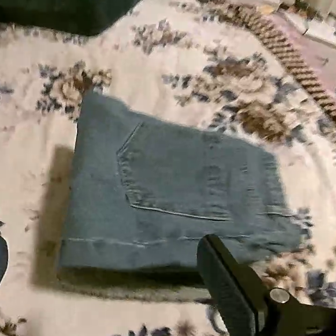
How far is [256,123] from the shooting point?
0.633 m

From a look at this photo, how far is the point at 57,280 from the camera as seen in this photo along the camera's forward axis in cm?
36.6

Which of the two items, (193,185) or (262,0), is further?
(262,0)

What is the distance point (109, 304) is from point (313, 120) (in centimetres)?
65.0

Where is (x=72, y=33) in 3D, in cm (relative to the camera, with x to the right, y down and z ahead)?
(-26.2, -39.4, 73.1)

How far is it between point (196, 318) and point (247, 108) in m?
0.481

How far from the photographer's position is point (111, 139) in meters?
0.340

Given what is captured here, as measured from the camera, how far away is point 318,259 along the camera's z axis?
457mm

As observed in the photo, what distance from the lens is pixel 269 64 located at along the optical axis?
31.96 inches

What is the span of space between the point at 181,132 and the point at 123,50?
0.446m

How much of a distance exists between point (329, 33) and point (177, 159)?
1.476 meters

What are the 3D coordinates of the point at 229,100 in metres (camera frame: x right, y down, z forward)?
(0.153, -0.158, 0.665)

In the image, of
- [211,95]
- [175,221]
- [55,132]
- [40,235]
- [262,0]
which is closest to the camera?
[175,221]

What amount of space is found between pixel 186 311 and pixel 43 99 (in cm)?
50.1

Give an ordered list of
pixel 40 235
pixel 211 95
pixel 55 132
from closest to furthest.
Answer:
pixel 40 235 → pixel 55 132 → pixel 211 95

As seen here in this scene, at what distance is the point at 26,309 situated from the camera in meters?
0.331

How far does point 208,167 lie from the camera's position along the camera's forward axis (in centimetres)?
36.3

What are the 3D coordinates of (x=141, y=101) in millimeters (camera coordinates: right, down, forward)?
(-56, -144, 607)

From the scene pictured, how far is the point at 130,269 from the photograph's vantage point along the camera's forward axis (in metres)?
0.264

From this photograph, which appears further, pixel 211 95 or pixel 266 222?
pixel 211 95

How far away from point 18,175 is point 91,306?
0.259 metres

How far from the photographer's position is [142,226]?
0.951 ft

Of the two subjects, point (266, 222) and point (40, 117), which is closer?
point (266, 222)
